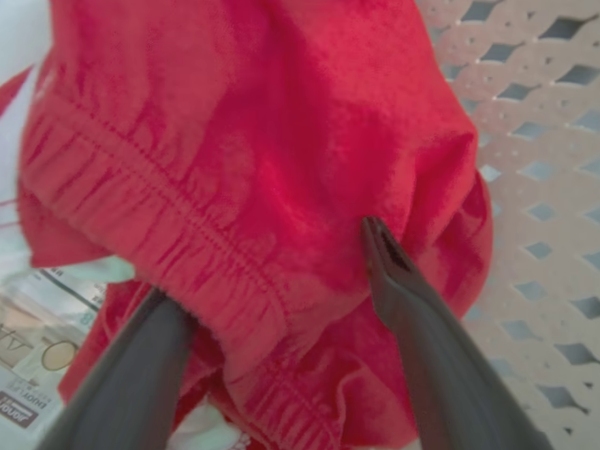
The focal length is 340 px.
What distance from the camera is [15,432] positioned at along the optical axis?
0.10m

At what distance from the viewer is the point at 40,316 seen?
0.320ft

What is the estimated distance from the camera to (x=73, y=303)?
0.327 feet

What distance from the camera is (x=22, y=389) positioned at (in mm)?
99

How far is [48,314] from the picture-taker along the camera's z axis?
98mm

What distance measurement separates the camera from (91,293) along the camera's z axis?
0.10m

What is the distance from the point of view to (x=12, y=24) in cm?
9.5

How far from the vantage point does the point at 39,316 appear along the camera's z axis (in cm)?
9.7

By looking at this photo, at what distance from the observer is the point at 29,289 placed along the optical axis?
0.313 feet
